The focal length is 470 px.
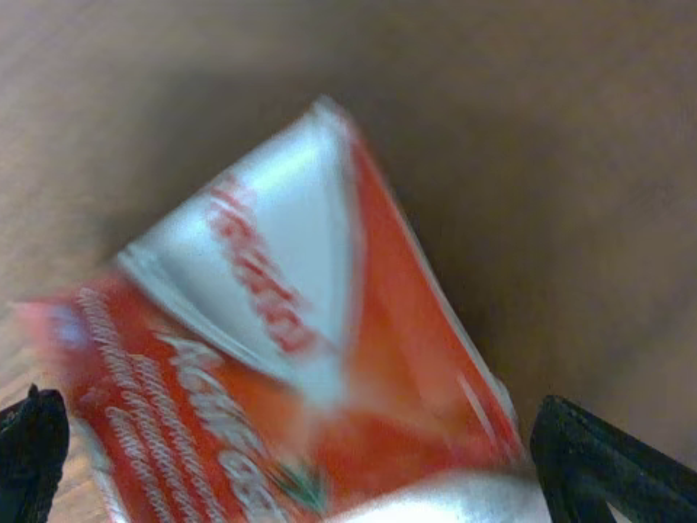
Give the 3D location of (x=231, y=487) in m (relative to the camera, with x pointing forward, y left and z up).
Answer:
(0.086, 0.022, -0.042)

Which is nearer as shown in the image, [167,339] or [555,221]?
[167,339]

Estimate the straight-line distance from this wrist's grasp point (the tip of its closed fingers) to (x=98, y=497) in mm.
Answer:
79

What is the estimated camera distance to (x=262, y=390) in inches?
3.36

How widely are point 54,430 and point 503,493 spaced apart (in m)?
0.098

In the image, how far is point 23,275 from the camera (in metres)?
0.133

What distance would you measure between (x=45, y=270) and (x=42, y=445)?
0.226 feet

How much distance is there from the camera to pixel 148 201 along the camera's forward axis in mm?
128

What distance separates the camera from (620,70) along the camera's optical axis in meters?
0.111

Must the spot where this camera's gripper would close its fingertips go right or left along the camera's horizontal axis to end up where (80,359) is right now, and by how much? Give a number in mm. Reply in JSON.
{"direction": "left", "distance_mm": 45}

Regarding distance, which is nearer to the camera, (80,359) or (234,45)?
(80,359)

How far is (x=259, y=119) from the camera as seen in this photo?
0.404 feet

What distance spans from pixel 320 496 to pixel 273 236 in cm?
4.8

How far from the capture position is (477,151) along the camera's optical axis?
0.115 m

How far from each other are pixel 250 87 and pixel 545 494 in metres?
0.115

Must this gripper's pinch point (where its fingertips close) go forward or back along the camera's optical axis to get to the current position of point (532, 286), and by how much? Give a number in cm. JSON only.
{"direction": "forward", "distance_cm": 1.8}

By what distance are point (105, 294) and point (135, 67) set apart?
0.074m

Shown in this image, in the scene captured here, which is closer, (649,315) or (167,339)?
(167,339)

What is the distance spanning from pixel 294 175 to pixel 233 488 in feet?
0.195

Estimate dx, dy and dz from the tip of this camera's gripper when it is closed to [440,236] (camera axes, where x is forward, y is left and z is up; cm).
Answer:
(2.1, -3.2, 4.1)

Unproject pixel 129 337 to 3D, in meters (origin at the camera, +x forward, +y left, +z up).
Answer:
(0.089, 0.043, -0.015)

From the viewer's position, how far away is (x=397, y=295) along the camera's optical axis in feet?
0.274

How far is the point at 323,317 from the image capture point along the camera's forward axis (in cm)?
8.4

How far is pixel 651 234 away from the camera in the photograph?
10.9cm

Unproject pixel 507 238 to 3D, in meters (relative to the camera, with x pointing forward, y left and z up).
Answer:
(0.113, -0.036, 0.005)
